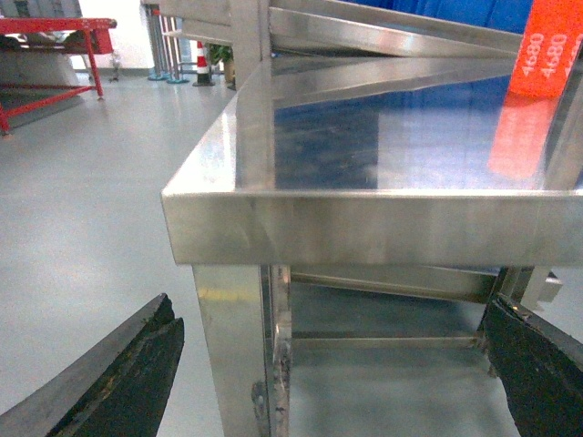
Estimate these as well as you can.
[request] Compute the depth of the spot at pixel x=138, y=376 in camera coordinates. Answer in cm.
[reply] The spot at pixel x=138, y=376 is at a depth of 7.8 centimeters.
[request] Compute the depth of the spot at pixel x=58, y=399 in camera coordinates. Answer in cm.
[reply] The spot at pixel x=58, y=399 is at a depth of 6.3 centimeters.
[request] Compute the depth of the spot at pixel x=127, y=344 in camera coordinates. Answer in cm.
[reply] The spot at pixel x=127, y=344 is at a depth of 7.6 centimeters.
